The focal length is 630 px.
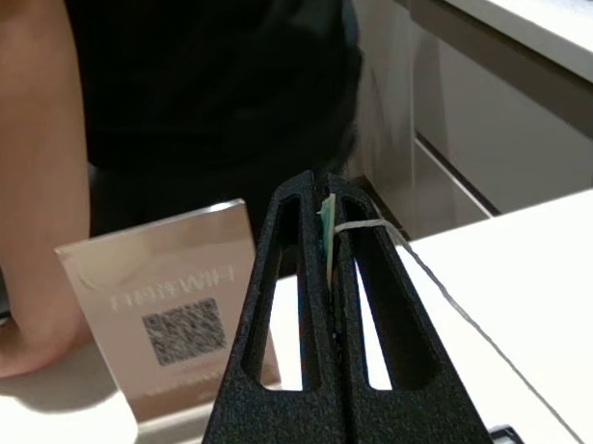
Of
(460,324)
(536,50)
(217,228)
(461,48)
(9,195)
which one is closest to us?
(217,228)

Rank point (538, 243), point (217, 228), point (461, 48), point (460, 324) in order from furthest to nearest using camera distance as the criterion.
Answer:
point (461, 48)
point (538, 243)
point (460, 324)
point (217, 228)

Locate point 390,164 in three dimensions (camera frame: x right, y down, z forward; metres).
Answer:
(0.241, -0.151, 1.676)

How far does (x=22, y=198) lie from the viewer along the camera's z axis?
15.25 inches

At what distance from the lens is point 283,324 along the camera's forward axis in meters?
0.466

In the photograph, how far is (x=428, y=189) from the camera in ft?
4.815

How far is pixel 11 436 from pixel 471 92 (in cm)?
94.1

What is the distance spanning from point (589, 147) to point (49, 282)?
719 mm

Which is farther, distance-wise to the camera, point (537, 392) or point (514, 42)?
point (514, 42)

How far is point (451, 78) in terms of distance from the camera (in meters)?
1.178

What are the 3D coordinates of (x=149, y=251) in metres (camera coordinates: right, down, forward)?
(-0.080, 0.016, 0.340)

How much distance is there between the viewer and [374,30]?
147.6cm

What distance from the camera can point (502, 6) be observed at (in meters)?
0.915

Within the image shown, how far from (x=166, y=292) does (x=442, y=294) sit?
0.213 m

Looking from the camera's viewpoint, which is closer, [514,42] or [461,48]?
[514,42]

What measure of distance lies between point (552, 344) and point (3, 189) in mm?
366

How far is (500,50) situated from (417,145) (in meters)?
0.476

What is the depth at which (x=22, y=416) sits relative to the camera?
43.5 cm

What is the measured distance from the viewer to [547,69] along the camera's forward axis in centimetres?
88.8

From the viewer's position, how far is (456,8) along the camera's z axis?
1.079 m

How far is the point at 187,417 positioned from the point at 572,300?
0.277m

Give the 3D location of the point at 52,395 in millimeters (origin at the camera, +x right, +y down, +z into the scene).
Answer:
(-177, 126, 447)

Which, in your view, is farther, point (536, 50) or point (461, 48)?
point (461, 48)
